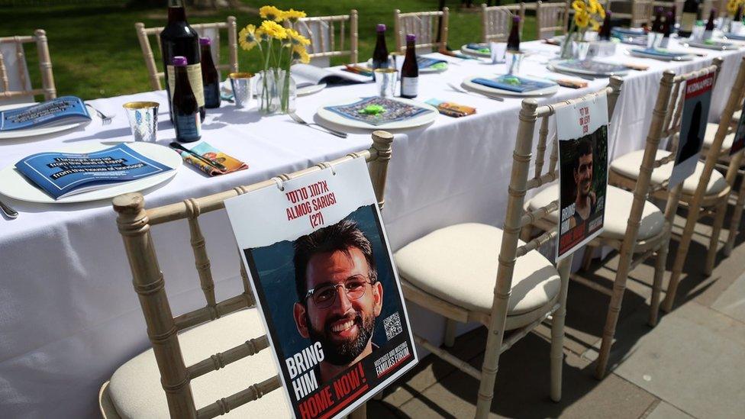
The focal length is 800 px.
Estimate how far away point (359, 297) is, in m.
1.238
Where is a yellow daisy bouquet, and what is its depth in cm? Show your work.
Location: (275, 54)
Edge pixels: (275, 8), (275, 111)
Span in pixels = 111 - 8 = 103 px
Actual span: about 24.0 cm
Distance from the camera = focal length * actual span / span in pixels = 800 * 24.0 / 103 = 186.4 cm
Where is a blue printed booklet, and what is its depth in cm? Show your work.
Location: (87, 170)
Edge pixels: (21, 173), (172, 169)
Span in pixels = sqrt((172 - 21)^2 + (173 - 169)^2) = 151 px
Actual span: about 27.5 cm
Distance from the camera = focal length * actual span / span in pixels = 800 * 27.5 / 151 = 145.7 cm
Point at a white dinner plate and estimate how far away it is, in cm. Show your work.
Location: (388, 125)
Edge pixels: (316, 113), (437, 116)
Span in pixels = sqrt((437 - 316)^2 + (116 - 113)^2) = 121 px
Actual span: about 27.6 cm
Distance from the camera = focal length * actual span / span in pixels = 800 * 27.6 / 121 = 182.5 cm
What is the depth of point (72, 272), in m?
1.378
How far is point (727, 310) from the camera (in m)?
2.439
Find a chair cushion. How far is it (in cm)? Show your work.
Location: (208, 386)
Edge pixels: (109, 391), (272, 359)
Span in pixels = sqrt((272 - 109)^2 + (391 - 359)^2) = 166 px
Actual span: about 29.8 cm
Distance from the camera = focal length * actual span / span in pixels = 800 * 29.8 / 166 = 143.6 cm
